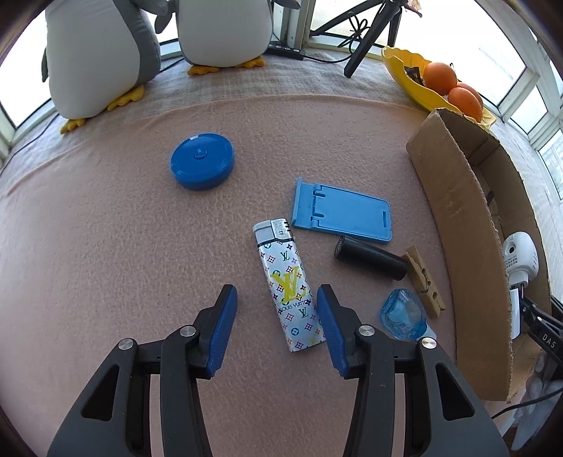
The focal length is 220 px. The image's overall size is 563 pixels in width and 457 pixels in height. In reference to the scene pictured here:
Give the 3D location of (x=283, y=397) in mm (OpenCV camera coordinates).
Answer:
(4, 100, 105)

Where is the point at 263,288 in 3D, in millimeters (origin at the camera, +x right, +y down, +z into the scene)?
(-8, 33, 129)

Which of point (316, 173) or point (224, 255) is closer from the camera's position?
point (224, 255)

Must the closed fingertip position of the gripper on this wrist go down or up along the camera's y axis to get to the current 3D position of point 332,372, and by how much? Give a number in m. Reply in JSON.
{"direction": "down", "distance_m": 0.053}

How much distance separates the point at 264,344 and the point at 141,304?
3.31 inches

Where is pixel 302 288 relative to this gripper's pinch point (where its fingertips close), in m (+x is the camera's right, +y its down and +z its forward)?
(0.014, -0.004, -0.010)

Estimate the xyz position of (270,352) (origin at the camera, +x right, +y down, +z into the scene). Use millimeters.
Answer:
(-4, 71, 116)

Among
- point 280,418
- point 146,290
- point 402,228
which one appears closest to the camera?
point 280,418

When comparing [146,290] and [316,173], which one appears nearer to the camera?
[146,290]

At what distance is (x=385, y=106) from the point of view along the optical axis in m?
0.216

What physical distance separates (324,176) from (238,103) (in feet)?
0.394

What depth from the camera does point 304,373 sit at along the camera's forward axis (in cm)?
11.2

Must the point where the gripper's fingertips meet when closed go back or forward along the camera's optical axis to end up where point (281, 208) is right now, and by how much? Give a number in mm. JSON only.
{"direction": "forward", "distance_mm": 19}

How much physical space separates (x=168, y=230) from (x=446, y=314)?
0.226 metres

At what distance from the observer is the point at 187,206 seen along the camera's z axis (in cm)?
14.4

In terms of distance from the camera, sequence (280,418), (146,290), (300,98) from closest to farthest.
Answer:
(280,418), (146,290), (300,98)

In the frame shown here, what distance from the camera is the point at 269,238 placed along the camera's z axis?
129 mm

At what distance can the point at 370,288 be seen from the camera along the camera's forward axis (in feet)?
0.441

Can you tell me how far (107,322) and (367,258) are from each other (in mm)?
184

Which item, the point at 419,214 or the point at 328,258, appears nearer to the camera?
the point at 328,258

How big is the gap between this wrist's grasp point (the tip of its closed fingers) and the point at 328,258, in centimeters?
4.0

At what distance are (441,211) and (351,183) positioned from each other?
8.5 centimetres

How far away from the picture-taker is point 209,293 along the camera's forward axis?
0.125m

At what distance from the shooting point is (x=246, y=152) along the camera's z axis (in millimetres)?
165

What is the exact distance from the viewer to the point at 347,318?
84mm

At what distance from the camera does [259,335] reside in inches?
4.69

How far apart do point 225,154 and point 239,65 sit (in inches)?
7.13
